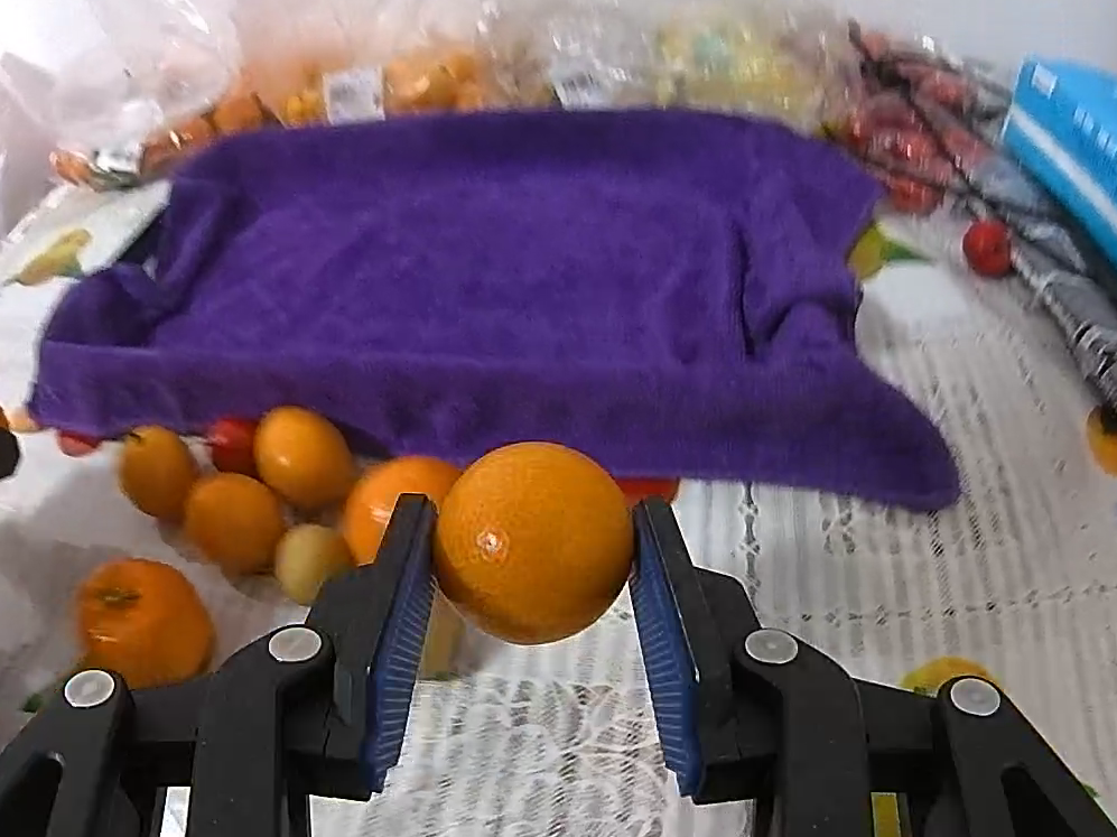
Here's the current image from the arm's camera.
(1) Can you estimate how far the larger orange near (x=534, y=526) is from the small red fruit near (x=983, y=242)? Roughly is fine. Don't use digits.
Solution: Twenty-nine centimetres.
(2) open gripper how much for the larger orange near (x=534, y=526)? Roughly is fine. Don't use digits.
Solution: Three centimetres.
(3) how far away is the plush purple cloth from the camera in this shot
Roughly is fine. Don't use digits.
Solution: Twenty-nine centimetres.
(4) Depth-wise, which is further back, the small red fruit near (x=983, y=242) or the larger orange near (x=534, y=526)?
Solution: The small red fruit.
